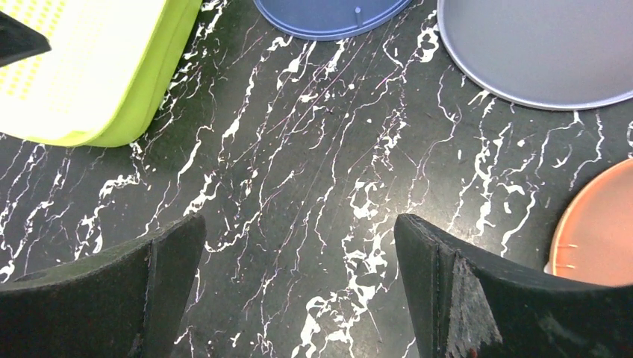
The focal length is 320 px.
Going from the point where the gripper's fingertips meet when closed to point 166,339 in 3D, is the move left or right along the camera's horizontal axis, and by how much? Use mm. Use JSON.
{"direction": "left", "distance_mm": 43}

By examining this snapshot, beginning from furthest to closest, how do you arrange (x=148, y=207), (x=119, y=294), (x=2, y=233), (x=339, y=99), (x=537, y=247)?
1. (x=2, y=233)
2. (x=148, y=207)
3. (x=339, y=99)
4. (x=537, y=247)
5. (x=119, y=294)

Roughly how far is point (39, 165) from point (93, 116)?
116 mm

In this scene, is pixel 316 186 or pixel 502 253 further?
pixel 316 186

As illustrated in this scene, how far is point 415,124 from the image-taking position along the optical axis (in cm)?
35.3

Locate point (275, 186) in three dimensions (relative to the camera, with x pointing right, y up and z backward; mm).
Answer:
(-48, -5, -376)

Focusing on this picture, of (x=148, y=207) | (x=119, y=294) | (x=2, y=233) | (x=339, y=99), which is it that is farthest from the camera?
(x=2, y=233)

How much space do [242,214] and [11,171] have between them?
0.39m

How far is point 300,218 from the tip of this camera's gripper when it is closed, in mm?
214

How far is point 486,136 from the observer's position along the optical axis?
13.11 inches

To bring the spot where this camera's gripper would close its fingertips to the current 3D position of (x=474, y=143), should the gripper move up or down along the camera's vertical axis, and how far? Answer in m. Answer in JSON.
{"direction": "up", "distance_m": 0.057}

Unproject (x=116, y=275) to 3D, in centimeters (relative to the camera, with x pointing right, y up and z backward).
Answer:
(-5.0, -2.4, -8.1)

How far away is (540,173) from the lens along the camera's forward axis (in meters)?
0.31

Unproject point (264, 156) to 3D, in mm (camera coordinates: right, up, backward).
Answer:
(-62, 30, -387)

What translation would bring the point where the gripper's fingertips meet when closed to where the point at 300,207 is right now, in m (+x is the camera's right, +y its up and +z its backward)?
(-0.010, -0.011, -0.215)

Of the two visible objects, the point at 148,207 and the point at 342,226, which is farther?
the point at 148,207

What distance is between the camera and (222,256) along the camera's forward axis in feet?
1.23

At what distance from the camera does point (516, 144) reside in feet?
1.06

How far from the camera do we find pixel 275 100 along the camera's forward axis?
1.310ft

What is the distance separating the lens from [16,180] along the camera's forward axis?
0.47m

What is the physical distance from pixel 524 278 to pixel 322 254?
0.927 feet

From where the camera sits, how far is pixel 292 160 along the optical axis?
1.238ft

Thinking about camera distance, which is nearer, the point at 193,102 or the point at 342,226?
the point at 342,226

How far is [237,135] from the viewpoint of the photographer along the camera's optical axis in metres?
0.40

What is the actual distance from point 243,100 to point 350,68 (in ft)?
0.46

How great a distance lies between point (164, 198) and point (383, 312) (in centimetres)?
29.4

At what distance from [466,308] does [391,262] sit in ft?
0.83
